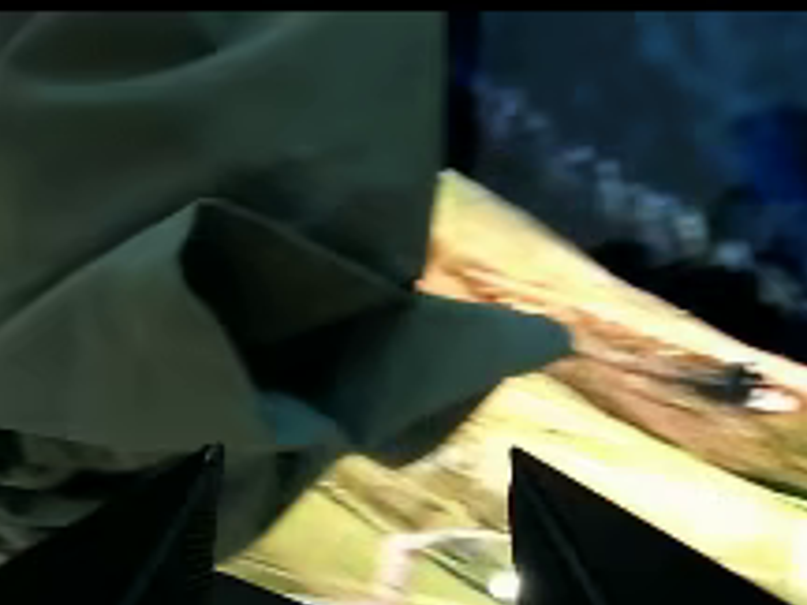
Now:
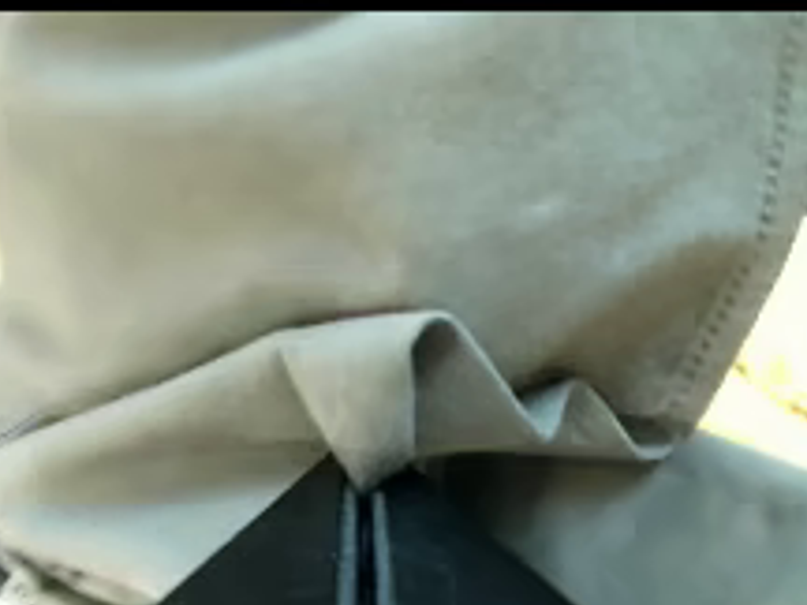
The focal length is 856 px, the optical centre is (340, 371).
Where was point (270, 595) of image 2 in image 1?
on the gripper
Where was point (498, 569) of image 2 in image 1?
on the gripper
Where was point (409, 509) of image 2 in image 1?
on the gripper
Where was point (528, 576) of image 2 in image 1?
on the gripper
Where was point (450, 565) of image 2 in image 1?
on the gripper
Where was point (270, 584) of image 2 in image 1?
on the gripper
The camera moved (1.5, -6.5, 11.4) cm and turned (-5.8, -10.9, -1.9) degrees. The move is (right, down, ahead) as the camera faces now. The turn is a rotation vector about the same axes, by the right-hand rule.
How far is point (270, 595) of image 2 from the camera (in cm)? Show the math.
In image 1: it moves with the camera, so can't triangulate
Depth ≈ 10.5 cm
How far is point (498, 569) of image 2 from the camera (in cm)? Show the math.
In image 1: it moves with the camera, so can't triangulate
Depth ≈ 11.3 cm
